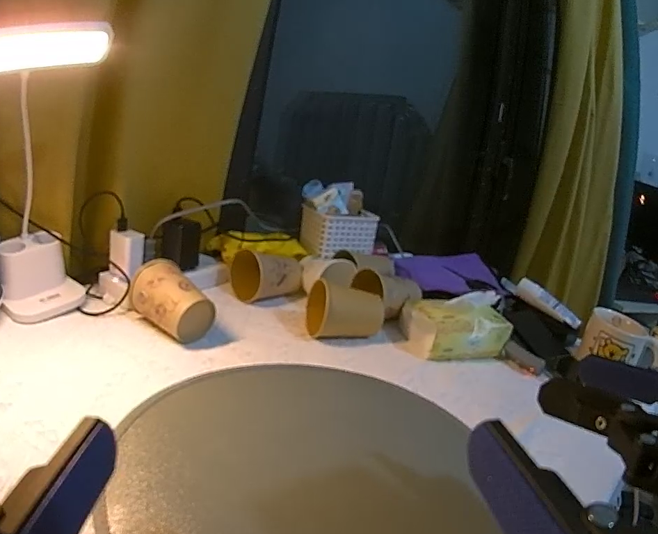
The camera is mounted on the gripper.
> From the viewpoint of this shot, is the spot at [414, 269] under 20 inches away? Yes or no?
No.
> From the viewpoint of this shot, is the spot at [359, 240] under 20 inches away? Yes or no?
No.
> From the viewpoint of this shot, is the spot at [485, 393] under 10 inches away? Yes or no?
No.
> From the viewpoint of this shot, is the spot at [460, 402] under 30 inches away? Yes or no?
Yes.
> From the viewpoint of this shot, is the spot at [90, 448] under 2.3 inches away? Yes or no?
No.
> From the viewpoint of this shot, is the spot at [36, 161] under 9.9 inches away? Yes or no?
No.
